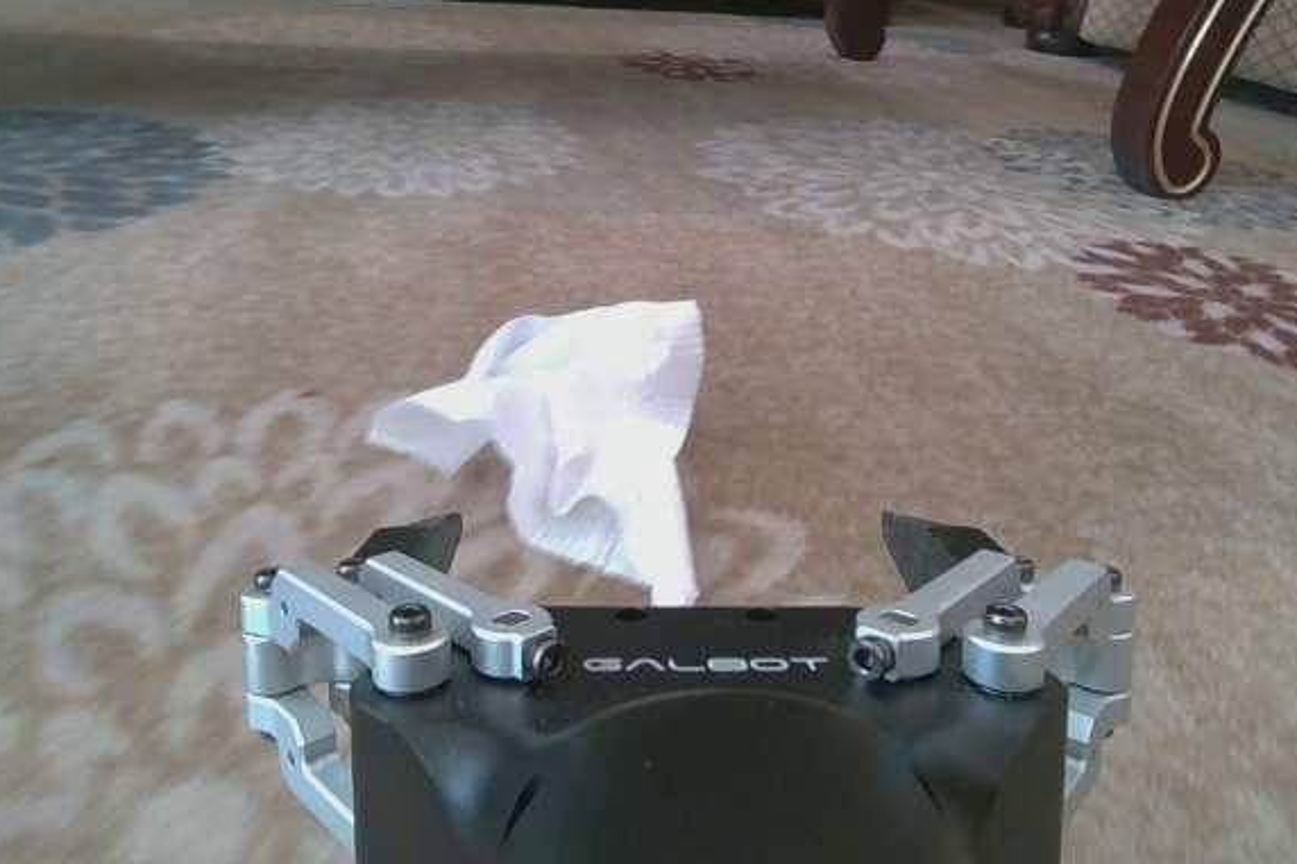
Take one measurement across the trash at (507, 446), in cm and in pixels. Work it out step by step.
Actual span ≈ 12.1 cm
Opposite edges: (370, 443), (680, 452)
Span in the image = √((680 − 370)² + (452 − 443)²) = 310 px
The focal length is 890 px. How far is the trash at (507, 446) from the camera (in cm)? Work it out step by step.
Depth = focal length × actual span ÷ span in the image = 890 × 12.1 ÷ 310 = 34.7 cm
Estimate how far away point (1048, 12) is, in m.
1.653
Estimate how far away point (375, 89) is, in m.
0.982
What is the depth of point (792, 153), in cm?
87.0
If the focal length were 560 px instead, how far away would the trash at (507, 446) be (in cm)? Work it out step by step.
Depth = focal length × actual span ÷ span in the image = 560 × 12.1 ÷ 310 = 21.9 cm
